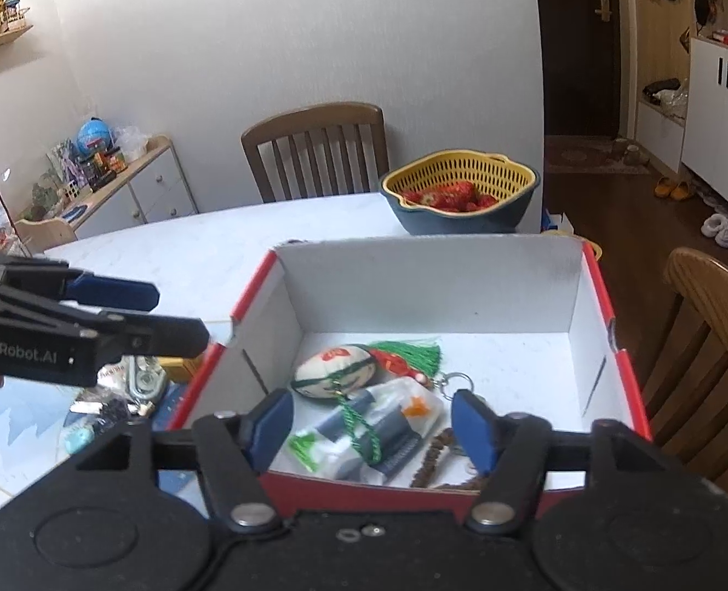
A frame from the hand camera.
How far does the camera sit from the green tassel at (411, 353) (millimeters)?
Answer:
I'd say 372 mm.
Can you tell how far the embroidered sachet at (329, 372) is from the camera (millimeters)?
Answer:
Roughly 316 mm from the viewpoint.
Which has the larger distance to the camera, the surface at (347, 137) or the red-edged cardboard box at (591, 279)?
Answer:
The surface at (347, 137) is further.
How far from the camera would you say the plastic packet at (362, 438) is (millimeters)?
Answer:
It's 268 mm away.
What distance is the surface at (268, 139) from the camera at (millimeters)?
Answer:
The camera is 1196 mm from the surface at (268, 139).
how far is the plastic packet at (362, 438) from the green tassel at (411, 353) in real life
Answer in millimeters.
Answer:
122 mm
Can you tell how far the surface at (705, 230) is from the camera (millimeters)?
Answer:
I'd estimate 1513 mm.
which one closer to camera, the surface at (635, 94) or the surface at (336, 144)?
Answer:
That would be the surface at (336, 144).
